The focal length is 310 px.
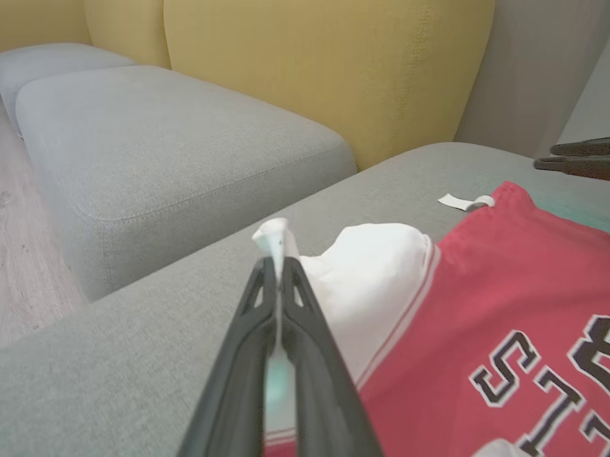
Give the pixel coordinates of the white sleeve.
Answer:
(372, 272)

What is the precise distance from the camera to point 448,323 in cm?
22.0

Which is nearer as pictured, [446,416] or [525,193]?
[446,416]

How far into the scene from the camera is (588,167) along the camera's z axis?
30.9cm

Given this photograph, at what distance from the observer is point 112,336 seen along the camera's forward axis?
0.214 meters

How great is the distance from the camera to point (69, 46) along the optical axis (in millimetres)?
1597

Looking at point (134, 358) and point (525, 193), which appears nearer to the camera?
point (134, 358)

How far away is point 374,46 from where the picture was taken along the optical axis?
62.6 cm

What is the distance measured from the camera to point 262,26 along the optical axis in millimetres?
819

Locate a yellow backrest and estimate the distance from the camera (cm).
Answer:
[314, 63], 73.7 cm

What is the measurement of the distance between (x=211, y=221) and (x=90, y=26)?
7.285 feet

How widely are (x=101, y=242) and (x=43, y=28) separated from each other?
7.729 feet

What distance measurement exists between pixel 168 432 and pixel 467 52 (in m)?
0.813

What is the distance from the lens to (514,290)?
9.84 inches

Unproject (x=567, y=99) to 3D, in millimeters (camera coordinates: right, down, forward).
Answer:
(567, -280, 709)

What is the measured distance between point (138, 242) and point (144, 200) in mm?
62

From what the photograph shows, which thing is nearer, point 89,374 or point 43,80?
point 89,374

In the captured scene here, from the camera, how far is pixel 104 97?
746 mm

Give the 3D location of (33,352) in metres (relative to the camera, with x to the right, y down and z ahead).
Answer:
(-0.201, 0.092, 0.204)
